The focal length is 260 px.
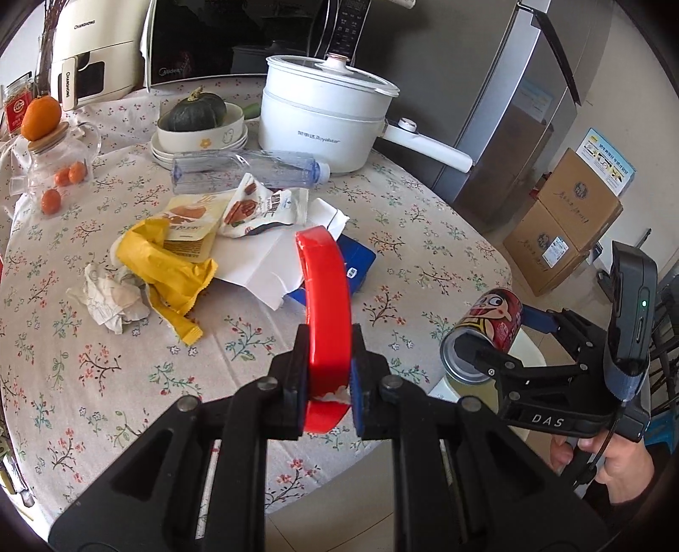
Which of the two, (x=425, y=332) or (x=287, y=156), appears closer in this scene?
(x=425, y=332)

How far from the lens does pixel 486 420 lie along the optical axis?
5.6 centimetres

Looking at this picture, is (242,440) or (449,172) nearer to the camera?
(242,440)

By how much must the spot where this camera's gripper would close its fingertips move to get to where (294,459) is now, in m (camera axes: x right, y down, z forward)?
(-0.027, 0.120, 0.037)

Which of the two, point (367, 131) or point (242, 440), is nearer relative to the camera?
point (242, 440)

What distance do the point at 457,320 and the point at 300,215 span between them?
0.230m

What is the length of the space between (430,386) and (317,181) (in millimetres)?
314

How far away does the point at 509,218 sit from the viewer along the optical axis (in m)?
1.087

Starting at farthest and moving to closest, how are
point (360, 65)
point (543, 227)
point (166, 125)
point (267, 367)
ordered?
1. point (543, 227)
2. point (360, 65)
3. point (166, 125)
4. point (267, 367)

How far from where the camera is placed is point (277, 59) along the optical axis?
31.1cm

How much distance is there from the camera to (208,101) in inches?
12.29

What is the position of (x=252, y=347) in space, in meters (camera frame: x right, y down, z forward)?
(-0.070, 0.073, 0.224)

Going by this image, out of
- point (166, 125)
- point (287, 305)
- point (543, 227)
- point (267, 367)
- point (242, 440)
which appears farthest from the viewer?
point (543, 227)

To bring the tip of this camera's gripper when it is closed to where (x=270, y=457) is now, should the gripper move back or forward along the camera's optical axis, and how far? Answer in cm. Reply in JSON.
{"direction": "forward", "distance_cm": 3.3}

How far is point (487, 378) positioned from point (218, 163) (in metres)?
0.367

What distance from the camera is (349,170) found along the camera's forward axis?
0.433 meters

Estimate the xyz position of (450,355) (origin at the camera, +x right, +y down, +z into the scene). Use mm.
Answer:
(87, 63, 165)

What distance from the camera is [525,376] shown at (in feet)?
0.359

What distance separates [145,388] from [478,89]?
738 mm

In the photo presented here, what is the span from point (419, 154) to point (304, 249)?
0.636m

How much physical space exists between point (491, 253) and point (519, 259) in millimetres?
815

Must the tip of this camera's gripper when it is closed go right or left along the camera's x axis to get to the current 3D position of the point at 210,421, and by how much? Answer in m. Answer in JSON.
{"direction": "left", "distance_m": 0.036}

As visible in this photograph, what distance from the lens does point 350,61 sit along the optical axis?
474 mm

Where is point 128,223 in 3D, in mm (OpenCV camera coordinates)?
(-266, -58, 268)

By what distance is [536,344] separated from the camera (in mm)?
726

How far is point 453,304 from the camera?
0.314 metres

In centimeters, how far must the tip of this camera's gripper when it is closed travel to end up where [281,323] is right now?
12.6
